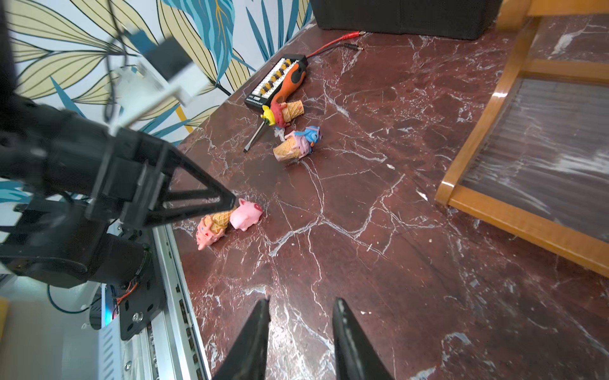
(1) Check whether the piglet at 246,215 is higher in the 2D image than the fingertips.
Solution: yes
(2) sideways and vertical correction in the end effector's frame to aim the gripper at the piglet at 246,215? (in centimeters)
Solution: 7.5 centimeters to the left / 7.6 centimeters down
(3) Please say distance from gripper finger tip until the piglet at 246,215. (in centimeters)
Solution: 21.2 centimeters
